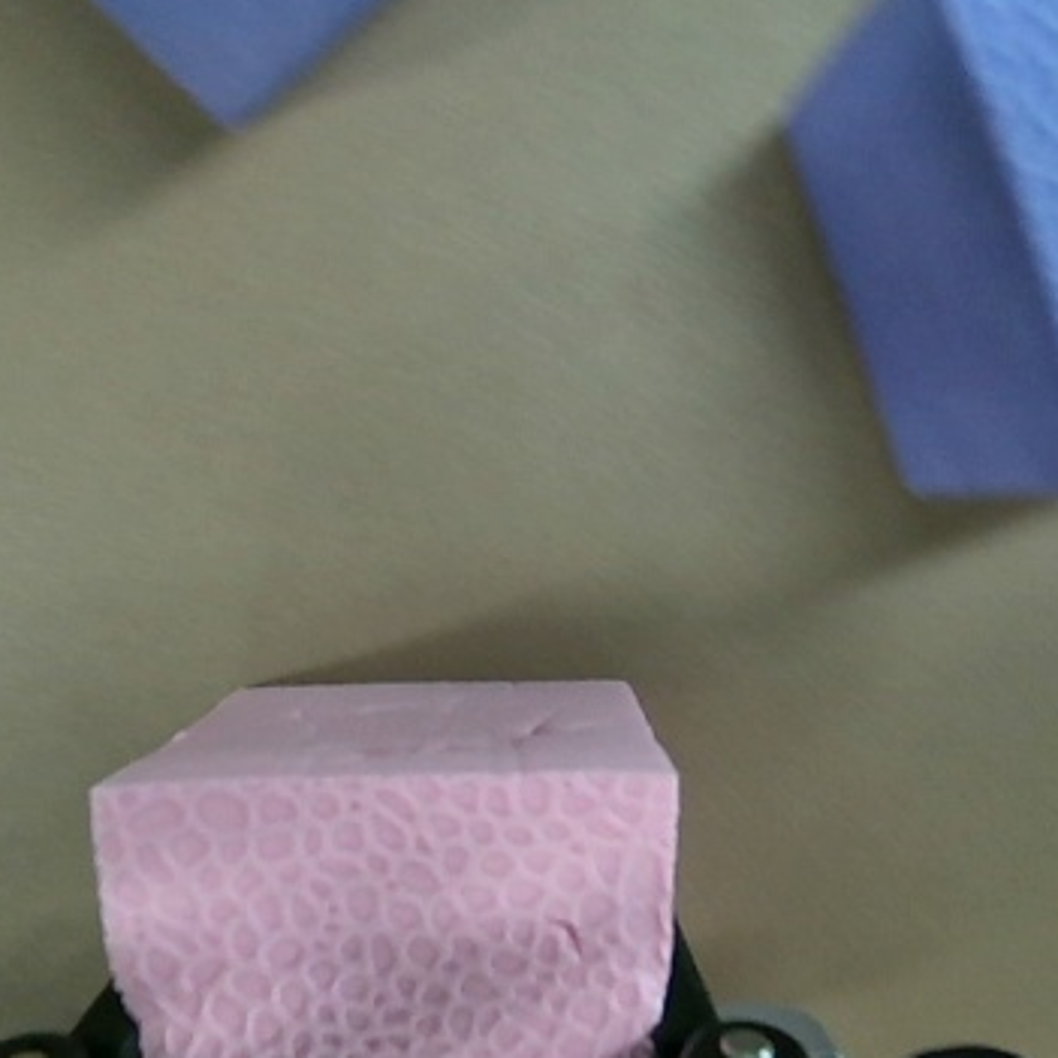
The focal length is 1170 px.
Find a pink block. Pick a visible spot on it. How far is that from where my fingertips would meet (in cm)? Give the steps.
Where the fingertips would meet: at (418, 939), depth ≈ 16.4 cm
Pink block: at (390, 899), depth ≈ 12.0 cm
Forward = object depth - fingertip depth = 12.0 - 16.4 = -4.4 cm
Right of the fingertips ≈ 0.0 cm
Down from the fingertips ≈ -2.0 cm
Total distance = √(forward² + right² + down²) = √((-4.4)² + 0.0² + (-2.0)²) = 4.8 cm
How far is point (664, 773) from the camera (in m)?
0.120
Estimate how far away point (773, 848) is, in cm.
18.0
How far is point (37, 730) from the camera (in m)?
0.182
